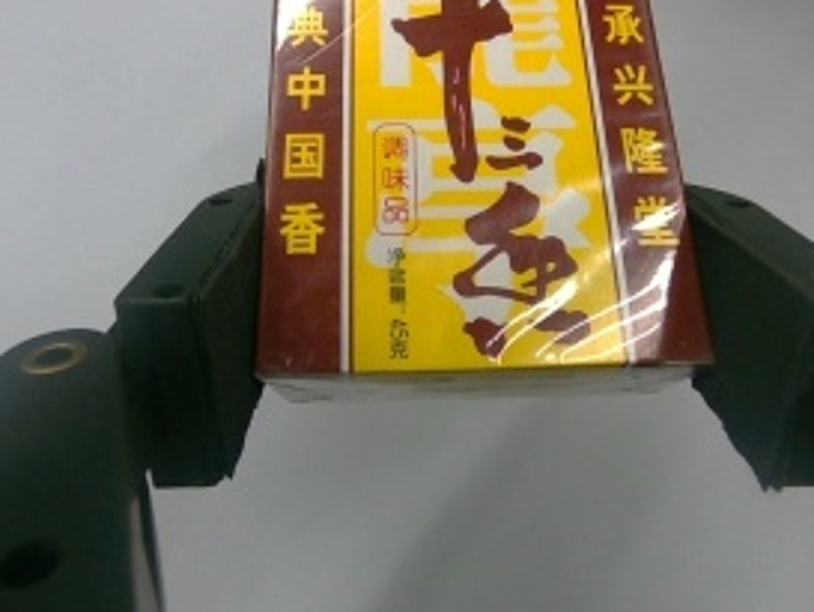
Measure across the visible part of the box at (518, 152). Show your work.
Physical size ~ 5.3 cm
Edges: (269, 152), (675, 152)
Size in the image = 675 - 269 = 406 px
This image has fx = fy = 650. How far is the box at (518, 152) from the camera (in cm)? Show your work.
Depth = focal length * physical size / size in the image = 650 * 5.3 / 406 = 8.5 cm
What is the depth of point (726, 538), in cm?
15.2
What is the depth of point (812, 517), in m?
0.15
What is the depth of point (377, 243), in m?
0.08
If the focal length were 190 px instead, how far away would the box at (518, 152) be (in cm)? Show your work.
Depth = focal length * physical size / size in the image = 190 * 5.3 / 406 = 2.5 cm
